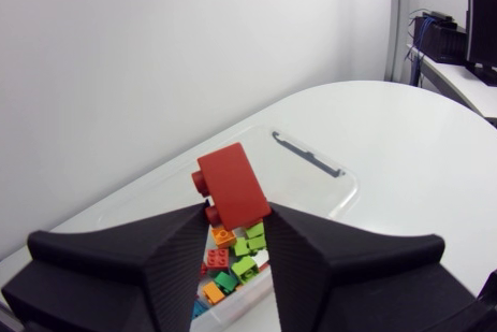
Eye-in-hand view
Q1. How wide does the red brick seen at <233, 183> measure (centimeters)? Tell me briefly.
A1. About 1.9 centimetres across.

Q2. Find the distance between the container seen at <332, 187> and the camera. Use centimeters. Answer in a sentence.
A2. The camera is 29.0 centimetres from the container seen at <332, 187>.

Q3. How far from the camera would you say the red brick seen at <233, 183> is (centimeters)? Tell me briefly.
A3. Depth: 9.0 centimetres.

